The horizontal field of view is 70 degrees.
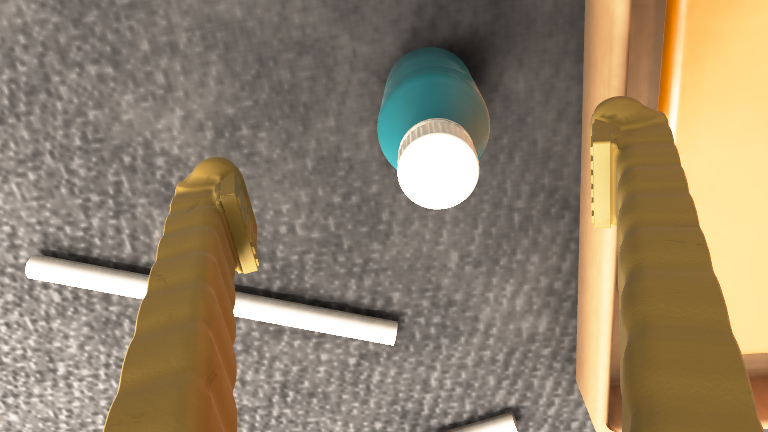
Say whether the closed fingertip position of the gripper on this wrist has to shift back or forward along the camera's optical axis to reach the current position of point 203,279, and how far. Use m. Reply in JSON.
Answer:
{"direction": "back", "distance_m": 0.086}

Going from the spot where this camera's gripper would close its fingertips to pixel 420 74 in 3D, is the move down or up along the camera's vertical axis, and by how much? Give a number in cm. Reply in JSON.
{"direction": "up", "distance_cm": 4.0}

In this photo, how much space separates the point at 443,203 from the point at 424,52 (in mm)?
115

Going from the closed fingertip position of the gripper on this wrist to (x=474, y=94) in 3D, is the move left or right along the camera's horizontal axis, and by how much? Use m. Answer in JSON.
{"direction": "right", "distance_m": 0.024}

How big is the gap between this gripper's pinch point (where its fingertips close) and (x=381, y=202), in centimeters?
10.3

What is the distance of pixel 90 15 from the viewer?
11.69 inches

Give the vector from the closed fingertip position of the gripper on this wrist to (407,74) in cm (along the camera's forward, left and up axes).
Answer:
(0.2, 0.3, 4.2)

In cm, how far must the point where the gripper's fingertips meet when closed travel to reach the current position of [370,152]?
9.3

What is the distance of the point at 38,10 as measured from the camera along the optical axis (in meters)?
0.297

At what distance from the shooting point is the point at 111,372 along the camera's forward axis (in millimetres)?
401

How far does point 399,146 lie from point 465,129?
1.02 inches

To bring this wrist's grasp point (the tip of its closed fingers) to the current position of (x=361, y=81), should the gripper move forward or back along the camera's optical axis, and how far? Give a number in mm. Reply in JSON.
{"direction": "forward", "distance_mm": 72}

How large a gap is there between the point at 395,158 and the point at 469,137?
0.037m

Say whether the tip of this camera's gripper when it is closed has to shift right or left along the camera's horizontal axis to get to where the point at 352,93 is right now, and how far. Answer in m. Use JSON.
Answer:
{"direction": "left", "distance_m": 0.030}

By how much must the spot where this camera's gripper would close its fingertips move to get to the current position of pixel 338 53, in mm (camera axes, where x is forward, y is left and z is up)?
(66, 37, 70)

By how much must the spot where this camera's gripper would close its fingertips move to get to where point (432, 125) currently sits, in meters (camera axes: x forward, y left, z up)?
(-0.043, -0.004, 0.013)

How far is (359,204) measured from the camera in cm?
33.6

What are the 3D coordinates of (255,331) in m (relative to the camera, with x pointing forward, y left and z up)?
(0.379, 0.089, -0.080)

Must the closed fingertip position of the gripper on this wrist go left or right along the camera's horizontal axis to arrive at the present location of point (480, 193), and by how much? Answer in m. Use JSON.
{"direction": "right", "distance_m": 0.045}

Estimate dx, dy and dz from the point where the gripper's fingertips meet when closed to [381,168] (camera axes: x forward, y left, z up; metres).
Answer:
(0.092, 0.014, 0.010)
